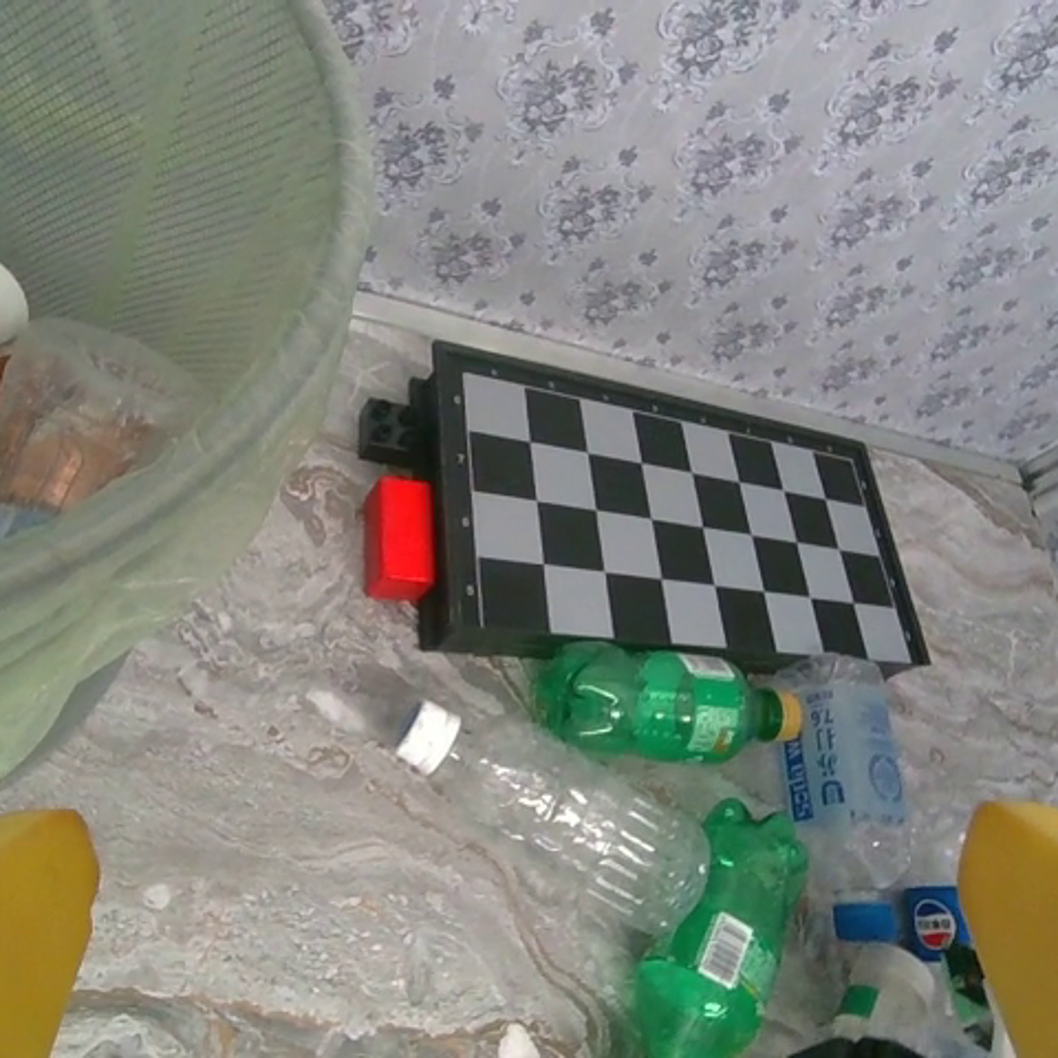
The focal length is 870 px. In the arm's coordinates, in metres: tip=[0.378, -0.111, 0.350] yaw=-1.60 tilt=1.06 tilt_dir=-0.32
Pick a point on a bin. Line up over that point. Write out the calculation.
Bin: at (155, 155)
Going straight down, the gripper lands at: (153, 997)
Offset right in the picture: about -0.070 m
Offset up in the picture: about 0.218 m
Picture right, in the arm's axes = (cos(yaw), sin(yaw)) = (cos(-1.60), sin(-1.60)) = (-0.029, -1.000)
Picture up, in the arm's axes = (-sin(yaw), cos(yaw)) = (1.000, -0.029)
Move = offset right * picture right + offset up * picture up = -0.070 * (-0.029, -1.000) + 0.218 * (1.000, -0.029) = (0.220, 0.064) m
Goal = tip + move = (0.378, -0.111) + (0.220, 0.064) = (0.598, -0.047) m
Length of the move = sqrt(0.220^2 + 0.064^2) = 0.229 m
Lined up already (within 0.02 m)? 0.229 >= 0.02, so no
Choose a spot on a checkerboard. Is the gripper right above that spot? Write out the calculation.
Checkerboard: at (640, 519)
Going straight down, the gripper lands at: (153, 997)
Offset right in the picture: about 0.221 m
Offset up in the picture: about 0.262 m
Picture right, in the arm's axes = (cos(yaw), sin(yaw)) = (cos(-1.60), sin(-1.60)) = (-0.029, -1.000)
Picture up, in the arm's axes = (-sin(yaw), cos(yaw)) = (1.000, -0.029)
Move = offset right * picture right + offset up * picture up = 0.221 * (-0.029, -1.000) + 0.262 * (1.000, -0.029) = (0.256, -0.229) m
Goal = tip + move = (0.378, -0.111) + (0.256, -0.229) = (0.634, -0.340) m
Length of the move = sqrt(0.256^2 + (-0.229)^2) = 0.343 m
Lined up (within 0.02 m)? 0.343 >= 0.02, so no
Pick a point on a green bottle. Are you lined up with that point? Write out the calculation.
Green bottle: at (660, 706)
Going straight down, the gripper lands at: (153, 997)
Offset right in the picture: about 0.217 m
Offset up in the picture: about 0.138 m
Picture right, in the arm's axes = (cos(yaw), sin(yaw)) = (cos(-1.60), sin(-1.60)) = (-0.029, -1.000)
Picture up, in the arm's axes = (-sin(yaw), cos(yaw)) = (1.000, -0.029)
Move = offset right * picture right + offset up * picture up = 0.217 * (-0.029, -1.000) + 0.138 * (1.000, -0.029) = (0.132, -0.221) m
Goal = tip + move = (0.378, -0.111) + (0.132, -0.221) = (0.510, -0.332) m
Length of the move = sqrt(0.132^2 + (-0.221)^2) = 0.257 m
Lined up (within 0.02 m)? 0.257 >= 0.02, so no
